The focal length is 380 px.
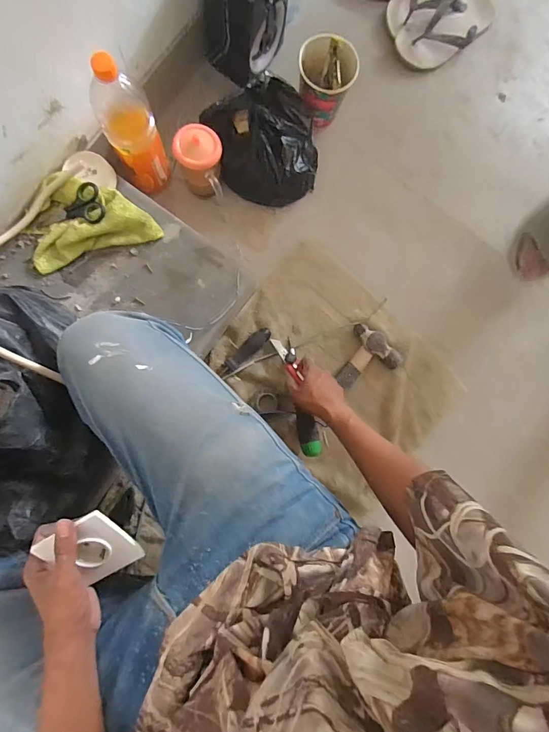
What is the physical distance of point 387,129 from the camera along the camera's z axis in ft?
2.51

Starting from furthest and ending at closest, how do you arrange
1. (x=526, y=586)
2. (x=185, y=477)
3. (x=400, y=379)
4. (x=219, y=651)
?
(x=400, y=379), (x=185, y=477), (x=219, y=651), (x=526, y=586)

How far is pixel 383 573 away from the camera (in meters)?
0.41

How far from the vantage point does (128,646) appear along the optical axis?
1.354ft

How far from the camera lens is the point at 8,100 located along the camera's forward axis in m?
0.51

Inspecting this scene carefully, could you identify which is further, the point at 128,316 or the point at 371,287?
the point at 371,287

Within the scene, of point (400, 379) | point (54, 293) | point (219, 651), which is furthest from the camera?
point (400, 379)

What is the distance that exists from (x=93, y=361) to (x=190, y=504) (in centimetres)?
20.2

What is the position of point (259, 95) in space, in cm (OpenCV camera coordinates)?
(-2.6, -44.7, 63.3)

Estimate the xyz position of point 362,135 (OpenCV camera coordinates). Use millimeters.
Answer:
(173, -452, 754)

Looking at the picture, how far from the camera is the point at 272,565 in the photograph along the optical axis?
0.38 m

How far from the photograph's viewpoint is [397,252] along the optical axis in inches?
30.72

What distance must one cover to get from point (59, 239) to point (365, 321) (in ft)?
1.81

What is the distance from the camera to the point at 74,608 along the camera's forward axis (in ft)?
1.29

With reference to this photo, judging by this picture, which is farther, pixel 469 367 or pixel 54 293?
pixel 469 367

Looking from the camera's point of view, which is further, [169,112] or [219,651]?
[169,112]

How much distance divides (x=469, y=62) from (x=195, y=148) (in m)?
0.65

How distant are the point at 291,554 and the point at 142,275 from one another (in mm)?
485

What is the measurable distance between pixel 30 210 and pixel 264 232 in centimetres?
39.9

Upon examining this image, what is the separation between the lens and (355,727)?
225 mm

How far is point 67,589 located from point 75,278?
0.46 metres

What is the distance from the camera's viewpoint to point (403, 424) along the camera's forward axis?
74.4 centimetres

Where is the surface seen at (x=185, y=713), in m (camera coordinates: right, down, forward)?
(-0.078, 0.306, 0.338)
